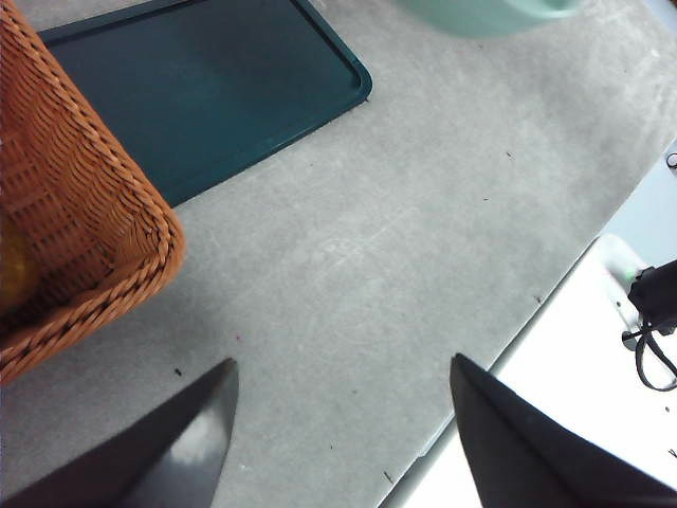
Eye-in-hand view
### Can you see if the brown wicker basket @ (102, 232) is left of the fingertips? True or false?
True.

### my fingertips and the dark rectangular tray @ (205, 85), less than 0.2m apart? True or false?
False.

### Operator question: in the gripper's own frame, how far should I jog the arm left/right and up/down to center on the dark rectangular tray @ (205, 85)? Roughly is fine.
The gripper should go 12cm to the left and 6cm up.

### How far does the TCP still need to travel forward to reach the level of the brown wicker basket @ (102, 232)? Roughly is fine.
18cm more.

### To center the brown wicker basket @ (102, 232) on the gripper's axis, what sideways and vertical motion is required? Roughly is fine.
The alignment correction needed for the brown wicker basket @ (102, 232) in the end effector's frame is 15cm to the left and 2cm down.

